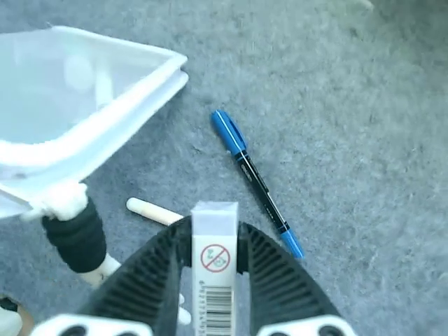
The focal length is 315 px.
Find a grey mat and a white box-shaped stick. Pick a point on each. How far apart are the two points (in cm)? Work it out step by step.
Grey mat: pixel (350, 105), depth ≈ 26.9 cm
White box-shaped stick: pixel (215, 262), depth ≈ 11.6 cm
Gap in the image plane ≈ 13.8 cm
Depth gap = 26.9 − 11.6 = 15.3 cm
Straight-line distance = √(gap in the image plane² + depth gap²) = √(13.8² + 15.3²) = 20.6 cm
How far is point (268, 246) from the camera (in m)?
0.11
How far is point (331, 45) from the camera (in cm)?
27.2
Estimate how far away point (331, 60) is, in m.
0.27
